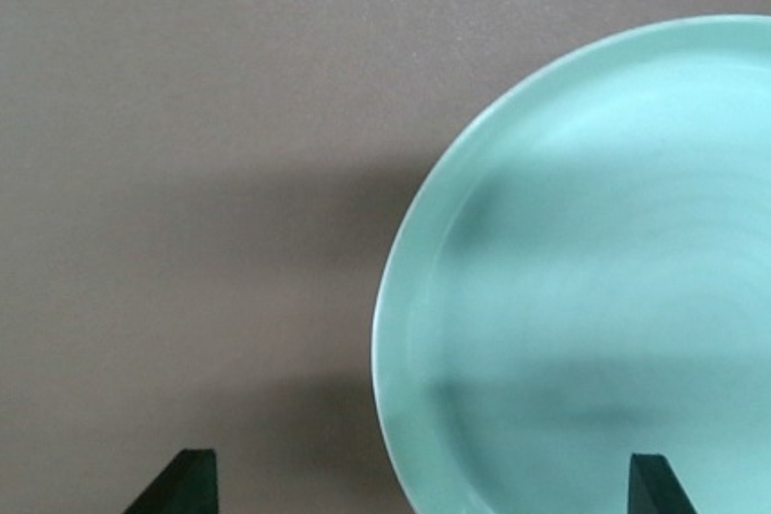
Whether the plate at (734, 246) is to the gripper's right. Yes
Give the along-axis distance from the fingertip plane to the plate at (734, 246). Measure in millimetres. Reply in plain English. The fingertips would come level with the plate at (734, 246) after a forward move of 34 mm.
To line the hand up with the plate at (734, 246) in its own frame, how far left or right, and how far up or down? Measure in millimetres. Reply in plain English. To center the plate at (734, 246) on the tool axis, the gripper moves 84 mm to the right and 48 mm up.
